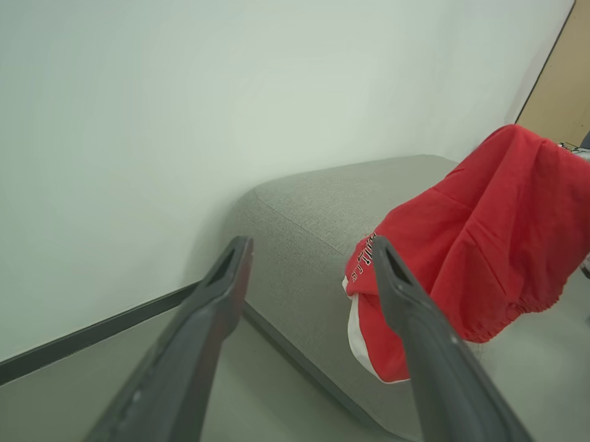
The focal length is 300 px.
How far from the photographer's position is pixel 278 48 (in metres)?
0.57

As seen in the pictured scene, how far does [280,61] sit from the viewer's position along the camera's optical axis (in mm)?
591

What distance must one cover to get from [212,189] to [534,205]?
0.55m

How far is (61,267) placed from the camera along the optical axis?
0.48 metres

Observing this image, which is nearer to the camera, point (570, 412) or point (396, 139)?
point (570, 412)

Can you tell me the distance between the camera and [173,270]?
65.9 centimetres

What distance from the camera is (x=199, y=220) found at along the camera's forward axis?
0.64m

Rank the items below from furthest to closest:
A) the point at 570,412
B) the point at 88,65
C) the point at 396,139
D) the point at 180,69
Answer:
the point at 396,139, the point at 570,412, the point at 180,69, the point at 88,65

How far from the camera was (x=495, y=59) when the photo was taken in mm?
1464

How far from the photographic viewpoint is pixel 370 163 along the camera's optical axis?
917mm

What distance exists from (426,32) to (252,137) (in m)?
0.72

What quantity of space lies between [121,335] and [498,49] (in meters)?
1.92

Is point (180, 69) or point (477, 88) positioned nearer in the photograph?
point (180, 69)

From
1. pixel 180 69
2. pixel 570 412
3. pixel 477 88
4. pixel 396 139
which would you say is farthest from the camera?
pixel 477 88

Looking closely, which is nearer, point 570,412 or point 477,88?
point 570,412

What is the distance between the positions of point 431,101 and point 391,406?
47.30 inches

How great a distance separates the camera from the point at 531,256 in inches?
7.86

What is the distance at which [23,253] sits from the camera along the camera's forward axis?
427 millimetres

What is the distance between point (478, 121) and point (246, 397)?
1.93 m

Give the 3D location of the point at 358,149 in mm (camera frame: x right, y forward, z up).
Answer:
(214, 980, 236)

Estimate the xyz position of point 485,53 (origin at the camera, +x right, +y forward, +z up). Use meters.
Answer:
(0.922, 1.387, 0.813)

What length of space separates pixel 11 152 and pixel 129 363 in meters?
0.41

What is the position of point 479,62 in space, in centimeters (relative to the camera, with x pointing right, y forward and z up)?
(89.4, 139.4, 77.2)
